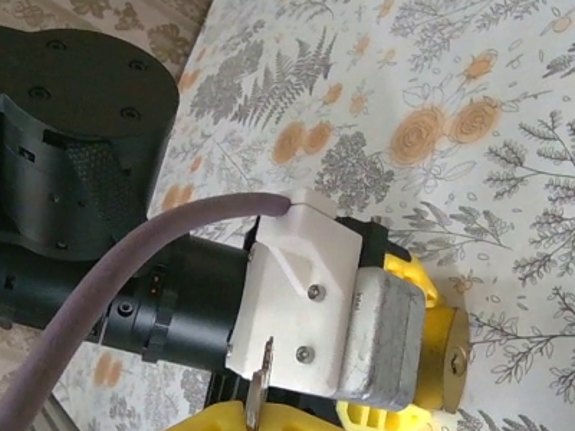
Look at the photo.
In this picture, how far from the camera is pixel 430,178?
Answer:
Around 33.3 cm.
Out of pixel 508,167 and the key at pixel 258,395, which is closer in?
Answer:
The key at pixel 258,395.
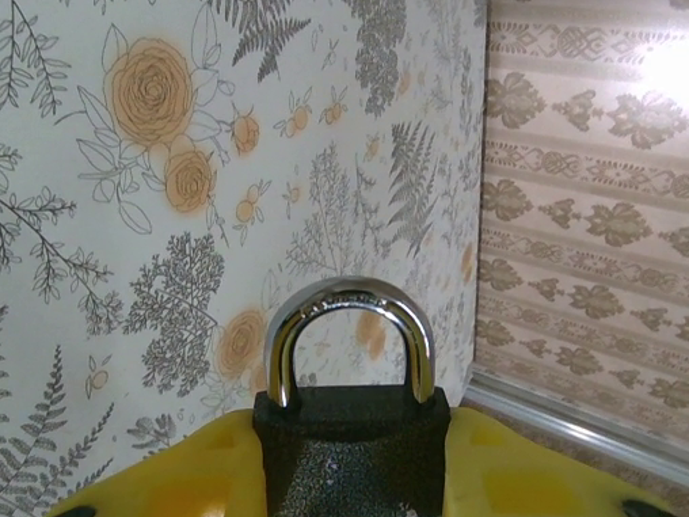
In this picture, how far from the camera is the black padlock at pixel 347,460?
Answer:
Around 8.6 cm.
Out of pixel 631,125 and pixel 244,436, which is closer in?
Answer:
Pixel 244,436.
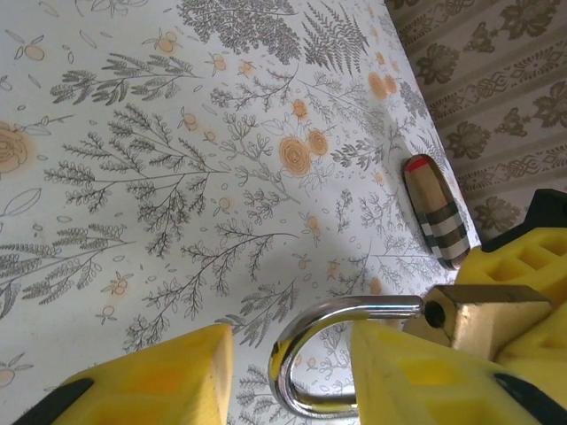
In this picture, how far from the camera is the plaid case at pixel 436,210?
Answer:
Around 43.6 cm.
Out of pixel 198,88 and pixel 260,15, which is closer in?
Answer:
Pixel 198,88.
